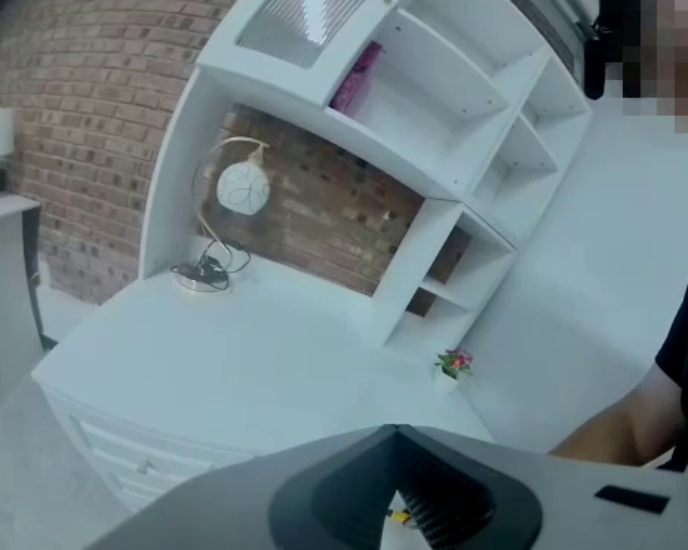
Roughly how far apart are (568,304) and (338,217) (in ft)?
2.903

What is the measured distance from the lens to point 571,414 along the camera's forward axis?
1.209ft

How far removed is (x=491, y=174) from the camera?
751 mm

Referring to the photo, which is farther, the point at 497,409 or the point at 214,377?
the point at 497,409

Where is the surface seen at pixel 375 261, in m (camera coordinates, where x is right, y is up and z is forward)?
(0.129, 0.057, 0.923)

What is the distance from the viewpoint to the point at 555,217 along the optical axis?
2.188ft

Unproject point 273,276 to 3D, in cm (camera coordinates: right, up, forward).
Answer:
(-24.5, -0.2, 79.0)

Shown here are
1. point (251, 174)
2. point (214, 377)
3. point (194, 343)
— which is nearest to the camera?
point (214, 377)

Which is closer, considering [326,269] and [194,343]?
[194,343]

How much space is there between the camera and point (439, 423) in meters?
0.454

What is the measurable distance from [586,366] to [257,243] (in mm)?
1190

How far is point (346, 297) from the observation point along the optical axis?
0.850m

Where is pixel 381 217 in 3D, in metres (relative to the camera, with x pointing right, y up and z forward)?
(0.141, 0.227, 0.861)

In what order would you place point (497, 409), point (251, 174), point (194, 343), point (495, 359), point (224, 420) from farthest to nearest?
point (495, 359) > point (497, 409) > point (251, 174) > point (194, 343) > point (224, 420)

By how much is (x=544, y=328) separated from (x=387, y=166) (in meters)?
0.766

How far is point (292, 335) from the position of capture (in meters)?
0.590

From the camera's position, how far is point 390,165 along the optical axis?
0.619 m

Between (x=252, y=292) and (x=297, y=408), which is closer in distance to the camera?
(x=297, y=408)

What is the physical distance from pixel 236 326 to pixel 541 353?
0.946 m

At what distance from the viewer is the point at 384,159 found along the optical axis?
59.1cm

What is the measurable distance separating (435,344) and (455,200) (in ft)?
1.807

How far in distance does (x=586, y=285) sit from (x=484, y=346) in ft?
1.547

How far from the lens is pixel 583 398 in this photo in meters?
0.358
